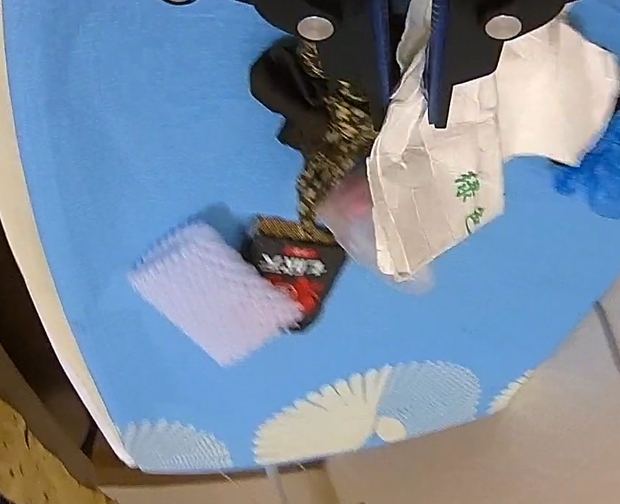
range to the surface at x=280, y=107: 15.6 cm
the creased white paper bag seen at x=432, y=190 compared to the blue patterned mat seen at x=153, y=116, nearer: the creased white paper bag
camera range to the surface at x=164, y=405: 33.1 cm
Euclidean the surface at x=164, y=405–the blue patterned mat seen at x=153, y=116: 24.1 cm
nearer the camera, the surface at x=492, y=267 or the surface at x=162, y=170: the surface at x=162, y=170
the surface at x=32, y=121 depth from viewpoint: 14.9 cm
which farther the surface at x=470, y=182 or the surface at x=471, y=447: the surface at x=471, y=447
